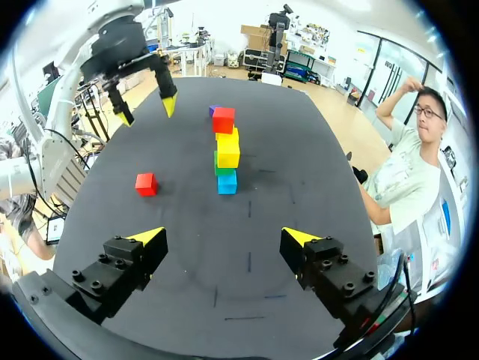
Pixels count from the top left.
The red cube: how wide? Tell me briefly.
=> Roughly 0.031 meters.
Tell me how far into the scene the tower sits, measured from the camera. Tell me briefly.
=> Roughly 0.214 meters from the viewpoint.
